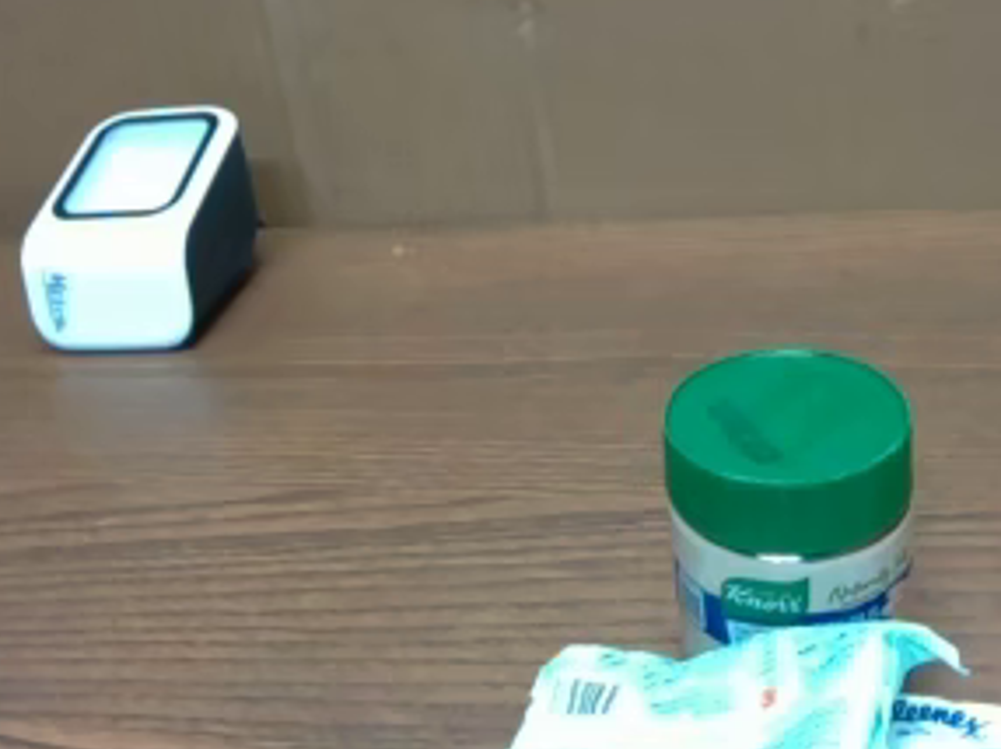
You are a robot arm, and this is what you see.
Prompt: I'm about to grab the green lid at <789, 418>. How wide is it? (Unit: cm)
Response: 6.0

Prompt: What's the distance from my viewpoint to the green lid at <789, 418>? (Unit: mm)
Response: 300

